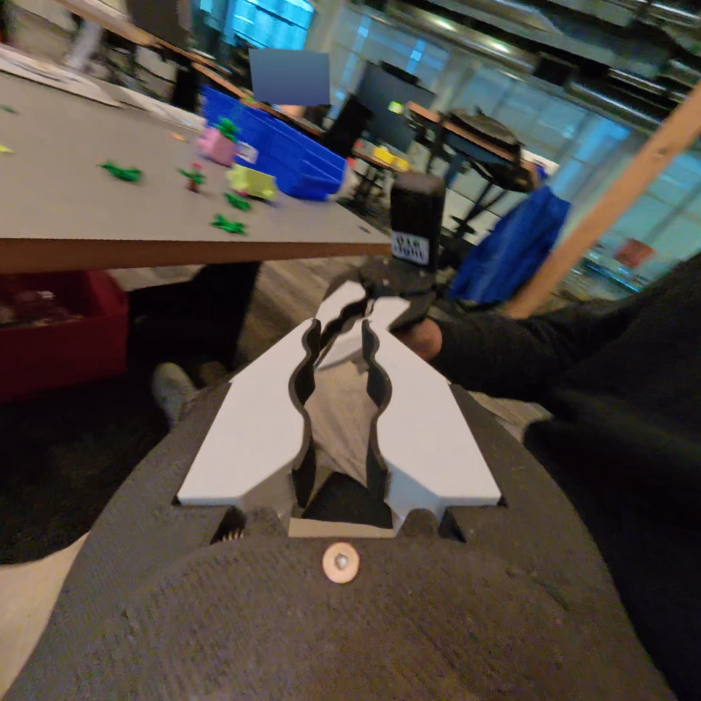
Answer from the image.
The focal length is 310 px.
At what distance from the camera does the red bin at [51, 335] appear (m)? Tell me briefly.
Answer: Somewhere near 0.679 m.
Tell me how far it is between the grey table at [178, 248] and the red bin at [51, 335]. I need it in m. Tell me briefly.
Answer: Close to 0.588 m.
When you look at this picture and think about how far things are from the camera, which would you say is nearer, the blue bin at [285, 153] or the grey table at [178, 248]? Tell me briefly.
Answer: The grey table.
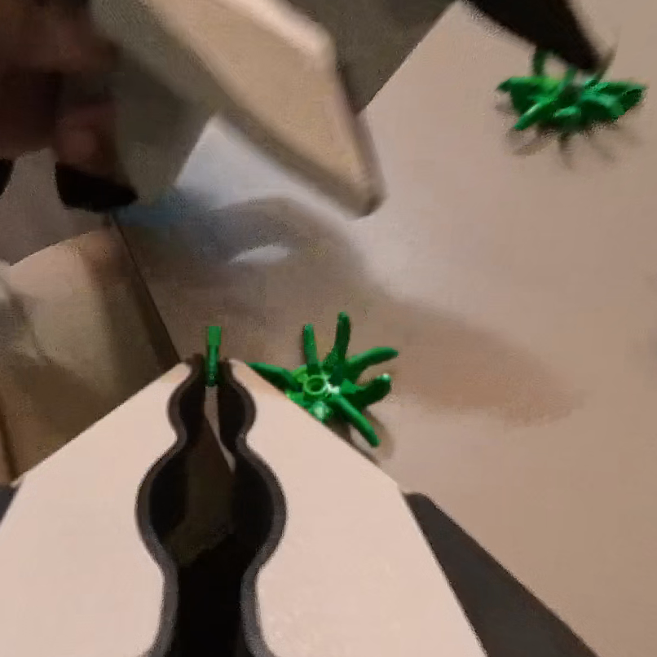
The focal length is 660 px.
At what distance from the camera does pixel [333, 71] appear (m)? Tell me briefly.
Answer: Somewhere near 0.115 m.
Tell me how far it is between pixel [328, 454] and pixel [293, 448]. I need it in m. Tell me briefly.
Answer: Close to 0.006 m.
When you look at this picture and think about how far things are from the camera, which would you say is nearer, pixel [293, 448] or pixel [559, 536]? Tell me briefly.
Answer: Pixel [293, 448].
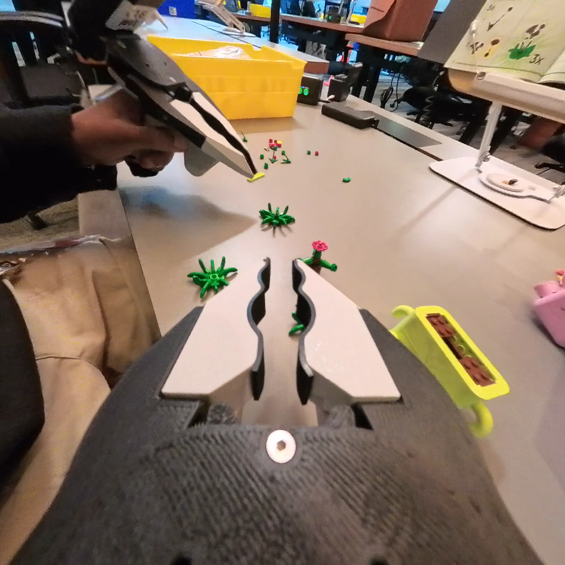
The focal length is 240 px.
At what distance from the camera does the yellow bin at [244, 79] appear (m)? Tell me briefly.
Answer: Somewhere near 0.475 m.
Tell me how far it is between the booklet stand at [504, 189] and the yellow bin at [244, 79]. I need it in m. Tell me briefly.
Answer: Close to 0.528 m.
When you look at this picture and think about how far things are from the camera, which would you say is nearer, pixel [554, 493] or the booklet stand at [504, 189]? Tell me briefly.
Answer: Pixel [554, 493].
